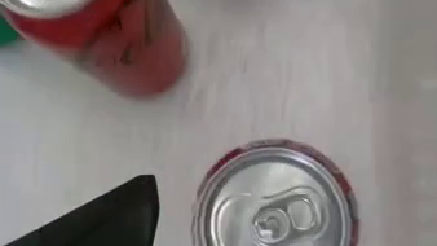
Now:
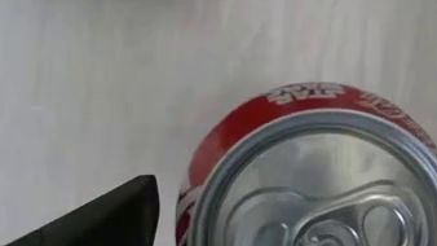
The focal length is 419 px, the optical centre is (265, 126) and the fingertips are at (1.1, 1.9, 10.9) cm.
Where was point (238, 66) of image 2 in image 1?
[220, 143]
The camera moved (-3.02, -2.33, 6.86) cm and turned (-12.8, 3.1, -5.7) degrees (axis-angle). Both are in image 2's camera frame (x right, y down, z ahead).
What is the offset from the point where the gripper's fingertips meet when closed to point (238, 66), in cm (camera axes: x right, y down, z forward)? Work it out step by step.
Same point in image 1: (220, 143)
Lens distortion: small
Corrected for the turn = (220, 143) rotated by (12.8, -3.1, 5.7) degrees = (199, 43)
Parallax in x = 199 − 238 = -39 px
Pixels from centre = 199 − 265 = -66 px
Depth = (focal length × move right − pixels from centre × move ahead) / parallax = (419 × (-3.02) − (-66) × 6.86) / (-39) = (-1265.38 − (-452.76)) / (-39) = -812.62 / (-39) = 20.8 cm
Right of the camera = (x − centre x) × depth / focal length = (238 − 265) × 20.8 / 419 = -1.3 cm
Down from the camera = (y − centre y) × depth / focal length = (66 − 126) × 20.8 / 419 = -3.0 cm
From the fingertips = (right, down, depth) − fingertips = (-1.3, -3.0, 20.8) − (1.1, 1.9, 10.9) = (-2.4, -4.9, 9.9) cm
Between the fingers? no
